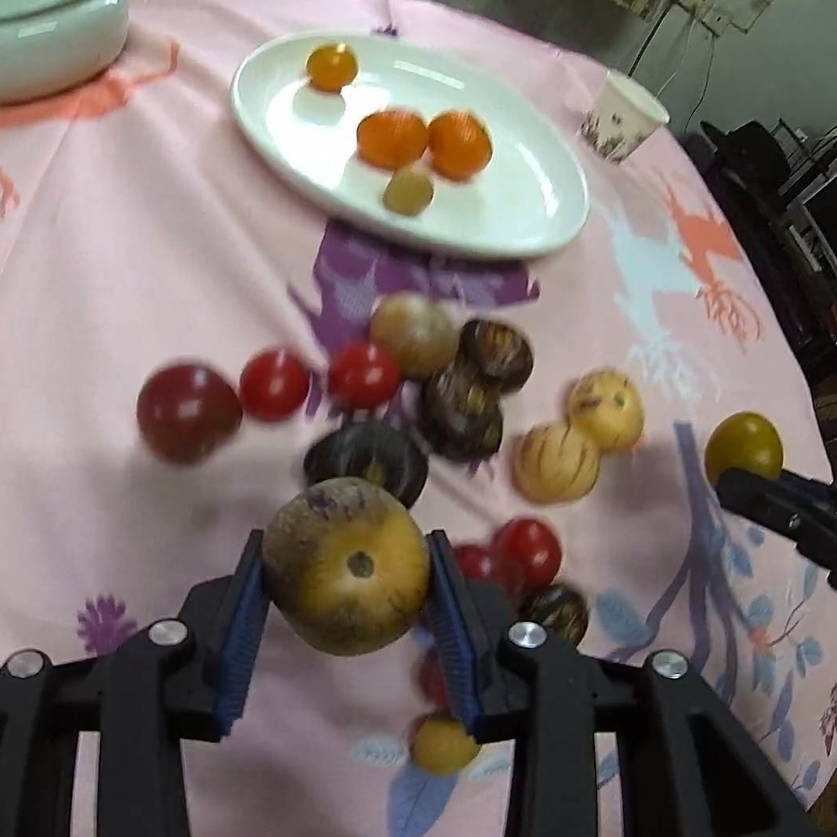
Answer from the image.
Q1. With the camera turning leftward, would whatever is at the centre of the current view leave the shot later or earlier than the paper cup?
A1. later

Q2. Seen by the camera, which item is not farther right, the brown-yellow round fruit at (x=343, y=553) or the small tan fruit at (x=554, y=460)?
A2. the brown-yellow round fruit

Q3. Suppose the paper cup were placed in the small tan fruit at (x=554, y=460)'s spot. Would it appear smaller in the camera image than it does now?
A3. no

Q4. Scanning the photo bottom row first and moving up, which gets encountered earlier, the small tan fruit at (x=554, y=460) or the paper cup?
A4. the small tan fruit

Q5. If you walked around to the far side and faced the camera, would the paper cup be on your left or right relative to the brown-yellow round fruit at (x=343, y=553)?
A5. left

Q6. If this photo were rotated 180 degrees, which would then sit nearer the top edge, the small tan fruit at (x=554, y=460) or the paper cup?
A6. the small tan fruit

